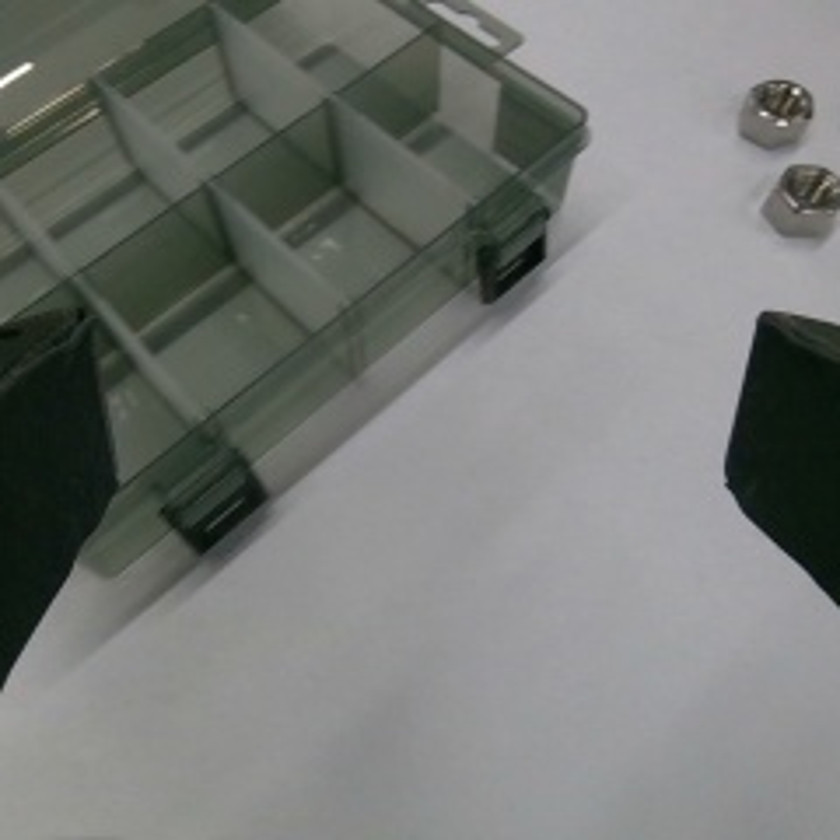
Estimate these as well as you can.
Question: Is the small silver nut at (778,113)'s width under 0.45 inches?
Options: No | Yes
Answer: No

